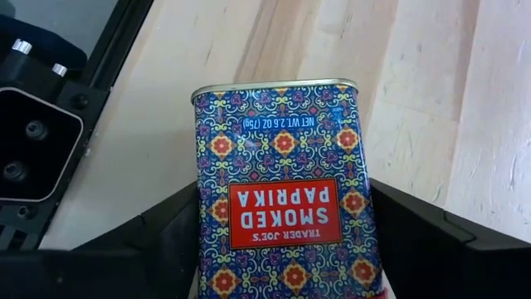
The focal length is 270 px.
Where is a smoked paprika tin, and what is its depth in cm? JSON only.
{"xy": [288, 246], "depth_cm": 8.4}
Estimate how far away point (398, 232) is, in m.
0.08
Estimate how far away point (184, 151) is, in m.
0.14
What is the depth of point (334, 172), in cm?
8.9
